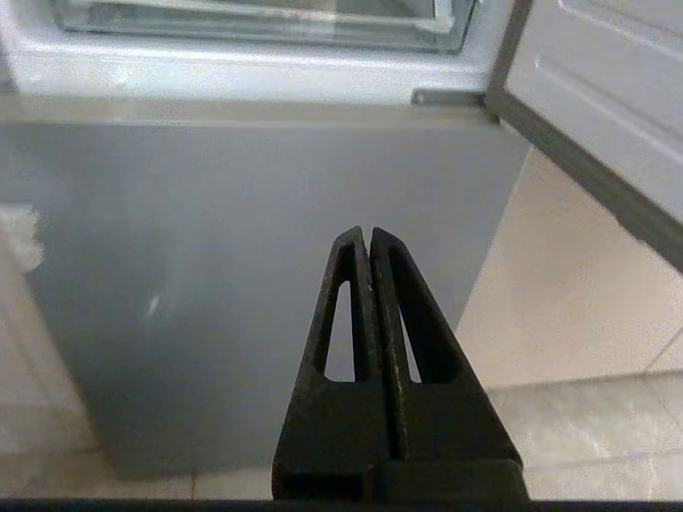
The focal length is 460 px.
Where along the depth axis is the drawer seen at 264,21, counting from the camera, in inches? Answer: Roughly 19.3 in.
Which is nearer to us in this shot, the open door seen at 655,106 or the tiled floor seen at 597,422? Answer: The open door.
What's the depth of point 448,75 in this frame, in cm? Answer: Roughly 54.5 cm.
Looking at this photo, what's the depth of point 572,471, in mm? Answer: Roughly 1037 mm.
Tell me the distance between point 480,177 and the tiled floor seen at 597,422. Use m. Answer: Roughly 0.860 m.
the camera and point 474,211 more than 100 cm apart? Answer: No.
